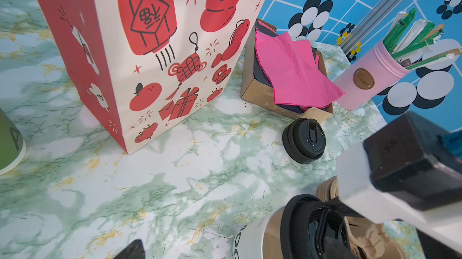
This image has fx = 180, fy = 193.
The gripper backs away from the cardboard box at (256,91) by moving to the left.
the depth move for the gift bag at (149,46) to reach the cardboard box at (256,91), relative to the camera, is farther
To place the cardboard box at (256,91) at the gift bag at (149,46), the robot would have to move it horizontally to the left in the image.
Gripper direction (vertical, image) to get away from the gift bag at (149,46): down.
